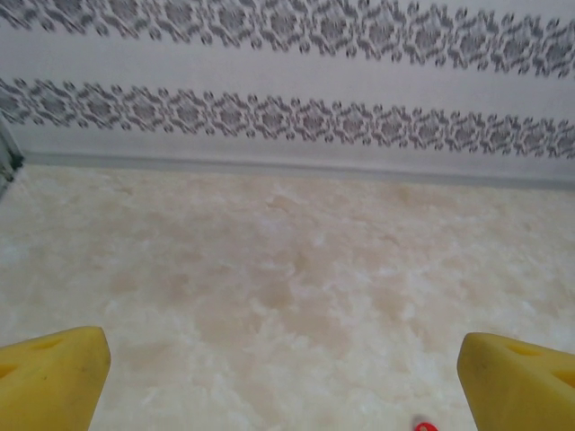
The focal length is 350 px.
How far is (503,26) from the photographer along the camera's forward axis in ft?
1.409

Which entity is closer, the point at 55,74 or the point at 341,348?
the point at 341,348

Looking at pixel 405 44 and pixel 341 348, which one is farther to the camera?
pixel 405 44

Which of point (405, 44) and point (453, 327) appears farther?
point (405, 44)

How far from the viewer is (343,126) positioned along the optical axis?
1.731 feet

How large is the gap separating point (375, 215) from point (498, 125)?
245mm

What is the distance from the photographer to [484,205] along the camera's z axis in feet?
1.793

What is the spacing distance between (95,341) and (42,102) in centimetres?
51.3

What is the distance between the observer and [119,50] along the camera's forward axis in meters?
0.430

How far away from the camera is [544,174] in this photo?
0.609m

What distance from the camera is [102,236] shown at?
0.434 m

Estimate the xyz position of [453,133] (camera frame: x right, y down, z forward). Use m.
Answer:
(0.267, -0.132, 0.547)

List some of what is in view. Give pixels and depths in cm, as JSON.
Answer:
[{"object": "patterned back wall", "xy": [287, 99], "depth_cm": 49.1}]

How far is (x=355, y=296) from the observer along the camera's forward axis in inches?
16.40

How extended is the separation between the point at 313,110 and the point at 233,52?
136mm

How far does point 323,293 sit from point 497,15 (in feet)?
1.288

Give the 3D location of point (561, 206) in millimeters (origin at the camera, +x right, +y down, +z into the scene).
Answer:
(451, -18, 563)

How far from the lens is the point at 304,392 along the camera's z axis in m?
0.342
